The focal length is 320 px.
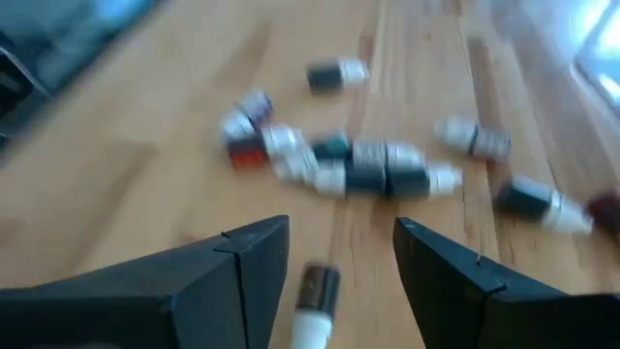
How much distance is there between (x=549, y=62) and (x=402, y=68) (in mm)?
143

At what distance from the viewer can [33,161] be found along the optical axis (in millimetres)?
213

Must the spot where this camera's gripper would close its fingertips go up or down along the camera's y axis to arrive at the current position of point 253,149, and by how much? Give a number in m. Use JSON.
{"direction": "up", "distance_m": 0.036}

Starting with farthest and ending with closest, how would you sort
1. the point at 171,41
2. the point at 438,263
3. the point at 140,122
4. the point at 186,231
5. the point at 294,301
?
the point at 171,41 → the point at 140,122 → the point at 186,231 → the point at 294,301 → the point at 438,263

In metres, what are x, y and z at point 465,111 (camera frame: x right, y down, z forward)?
(0.120, -0.052, 0.250)

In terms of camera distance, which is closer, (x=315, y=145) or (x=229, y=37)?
(x=315, y=145)

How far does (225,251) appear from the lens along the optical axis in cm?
6.6

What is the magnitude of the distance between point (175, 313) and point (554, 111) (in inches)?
12.22

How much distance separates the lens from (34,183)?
20.2 cm

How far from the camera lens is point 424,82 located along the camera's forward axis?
0.270m

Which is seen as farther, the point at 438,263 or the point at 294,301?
the point at 294,301

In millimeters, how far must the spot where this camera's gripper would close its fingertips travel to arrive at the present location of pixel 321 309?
57

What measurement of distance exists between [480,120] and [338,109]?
0.111 metres

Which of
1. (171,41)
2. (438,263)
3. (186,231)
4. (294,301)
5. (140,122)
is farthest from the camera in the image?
(171,41)

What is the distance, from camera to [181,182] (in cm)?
20.4

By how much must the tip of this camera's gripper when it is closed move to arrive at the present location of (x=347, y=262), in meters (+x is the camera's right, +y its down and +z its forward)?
(0.007, 0.029, 0.066)

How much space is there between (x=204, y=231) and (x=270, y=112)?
103 mm

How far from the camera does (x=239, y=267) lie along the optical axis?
0.064 m

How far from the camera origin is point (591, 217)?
0.195 meters

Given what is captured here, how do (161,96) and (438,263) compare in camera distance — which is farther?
(161,96)

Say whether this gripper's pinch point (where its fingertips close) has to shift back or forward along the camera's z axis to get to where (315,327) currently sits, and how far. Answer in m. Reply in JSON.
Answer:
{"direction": "forward", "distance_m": 0.033}

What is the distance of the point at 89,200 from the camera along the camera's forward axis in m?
0.196

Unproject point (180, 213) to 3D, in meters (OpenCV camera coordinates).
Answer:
(-0.083, 0.023, 0.191)

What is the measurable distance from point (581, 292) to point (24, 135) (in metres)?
0.373

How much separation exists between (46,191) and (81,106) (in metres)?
0.080

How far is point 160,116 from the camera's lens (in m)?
0.239

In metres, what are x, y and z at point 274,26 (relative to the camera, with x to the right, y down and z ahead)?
(-0.042, -0.152, 0.318)
